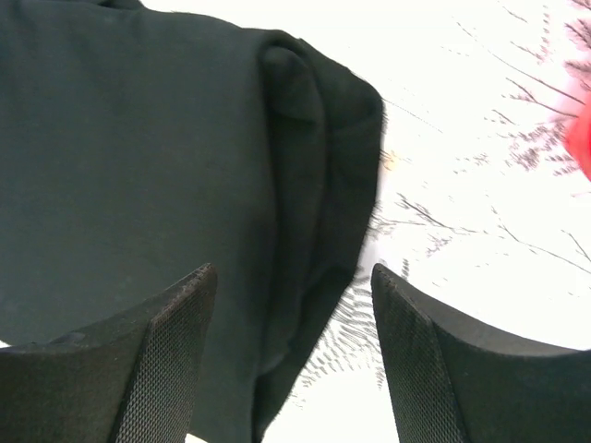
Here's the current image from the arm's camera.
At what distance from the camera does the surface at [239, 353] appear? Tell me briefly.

The depth of the surface at [239, 353] is 19.4 centimetres.

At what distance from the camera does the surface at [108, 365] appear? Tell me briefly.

The depth of the surface at [108, 365] is 6.5 centimetres.

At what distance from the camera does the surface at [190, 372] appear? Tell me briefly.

The depth of the surface at [190, 372] is 11.5 centimetres.

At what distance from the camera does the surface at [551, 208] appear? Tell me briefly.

The depth of the surface at [551, 208] is 16.7 centimetres.

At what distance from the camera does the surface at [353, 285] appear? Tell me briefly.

The depth of the surface at [353, 285] is 20.1 centimetres.

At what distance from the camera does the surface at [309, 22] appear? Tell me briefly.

The depth of the surface at [309, 22] is 18.8 centimetres.

